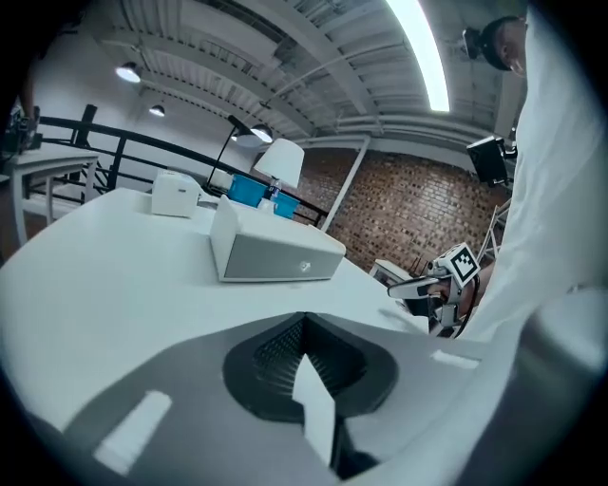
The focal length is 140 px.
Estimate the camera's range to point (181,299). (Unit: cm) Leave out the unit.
10.9
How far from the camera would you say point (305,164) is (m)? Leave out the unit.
3.444
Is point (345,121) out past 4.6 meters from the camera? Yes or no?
No
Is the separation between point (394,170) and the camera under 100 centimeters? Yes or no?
No
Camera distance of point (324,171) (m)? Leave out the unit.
2.976
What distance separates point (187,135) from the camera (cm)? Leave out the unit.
324.0
